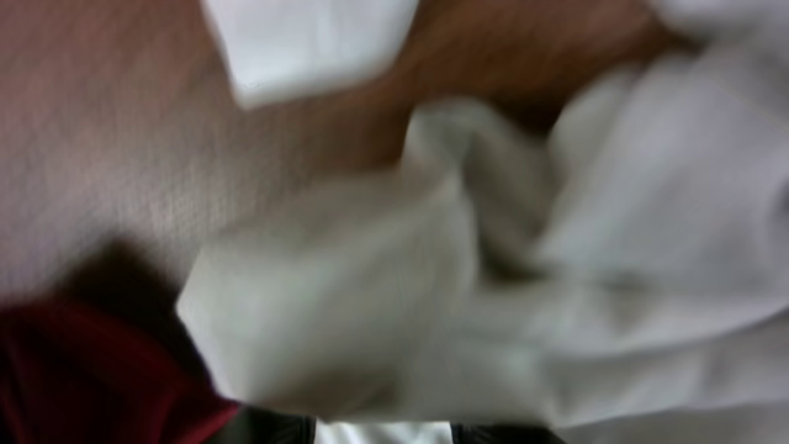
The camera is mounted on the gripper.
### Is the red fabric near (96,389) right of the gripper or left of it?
left

